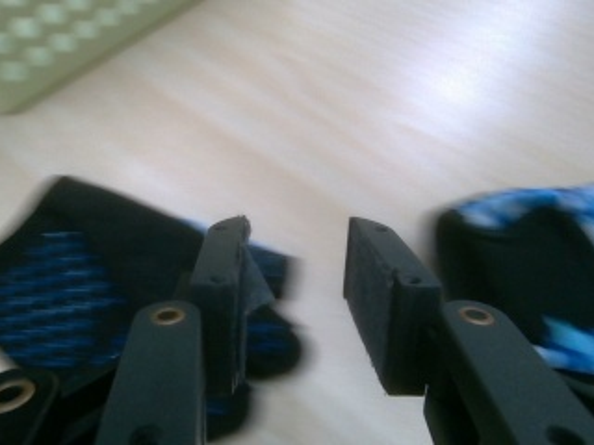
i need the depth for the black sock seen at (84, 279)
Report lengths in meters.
Approx. 0.148 meters
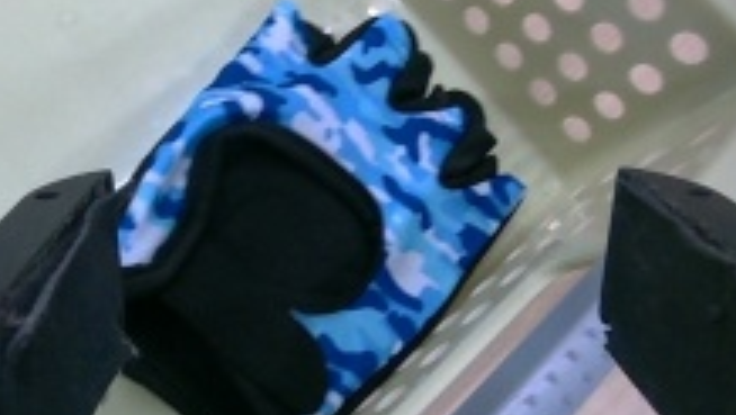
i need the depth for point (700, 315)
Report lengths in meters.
Approx. 0.083 meters
